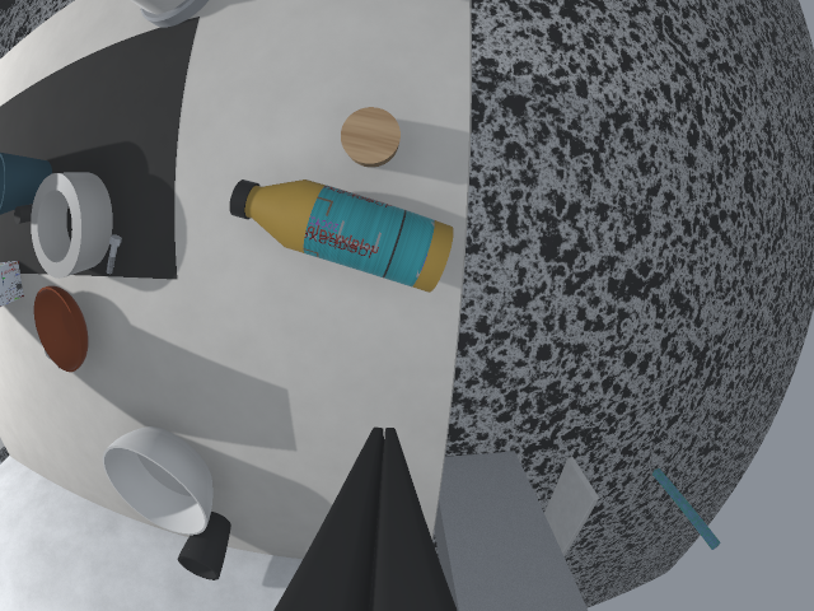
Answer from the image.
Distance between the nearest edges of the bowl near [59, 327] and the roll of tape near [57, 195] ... 0.025 m
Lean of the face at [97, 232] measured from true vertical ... 0°
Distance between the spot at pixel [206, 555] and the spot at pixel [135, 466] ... 0.162 m
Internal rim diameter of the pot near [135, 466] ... 0.155 m
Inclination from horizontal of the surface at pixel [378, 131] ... 0°
